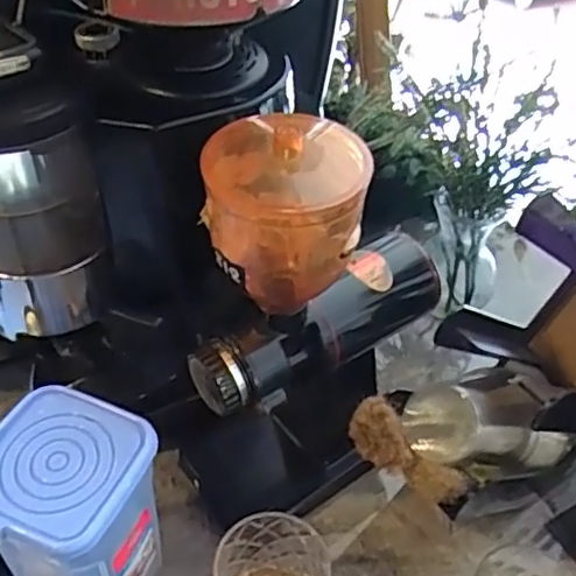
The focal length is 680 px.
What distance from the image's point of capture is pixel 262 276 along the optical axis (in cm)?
47.1

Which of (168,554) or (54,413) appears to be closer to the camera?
(54,413)

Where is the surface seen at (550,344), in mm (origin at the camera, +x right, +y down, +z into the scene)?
(247, 53, 650)

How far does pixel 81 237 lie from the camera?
0.524 metres

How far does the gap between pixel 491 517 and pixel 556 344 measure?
17.0cm

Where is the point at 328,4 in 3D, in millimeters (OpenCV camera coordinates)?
(41, -289, 697)

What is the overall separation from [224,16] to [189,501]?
0.424 meters

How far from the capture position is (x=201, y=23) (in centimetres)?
41.6

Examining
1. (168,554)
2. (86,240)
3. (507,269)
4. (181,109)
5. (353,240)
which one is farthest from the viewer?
(507,269)

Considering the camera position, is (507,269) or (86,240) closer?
(86,240)

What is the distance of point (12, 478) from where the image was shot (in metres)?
0.433

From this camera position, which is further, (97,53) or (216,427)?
(216,427)

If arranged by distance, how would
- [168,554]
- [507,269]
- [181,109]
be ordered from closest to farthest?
[181,109] → [168,554] → [507,269]

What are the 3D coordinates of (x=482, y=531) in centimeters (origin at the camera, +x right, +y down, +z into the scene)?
(17.5, 21.9, 62.4)

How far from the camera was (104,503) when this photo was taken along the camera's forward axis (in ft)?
1.383

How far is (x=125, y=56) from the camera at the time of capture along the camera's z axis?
516mm

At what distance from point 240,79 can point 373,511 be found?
1.320 ft

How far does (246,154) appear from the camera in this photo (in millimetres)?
470

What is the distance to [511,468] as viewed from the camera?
0.563 meters

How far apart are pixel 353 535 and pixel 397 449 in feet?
0.488

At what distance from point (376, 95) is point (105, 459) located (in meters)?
0.511

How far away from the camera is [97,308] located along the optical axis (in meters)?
0.566

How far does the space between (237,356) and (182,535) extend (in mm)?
207
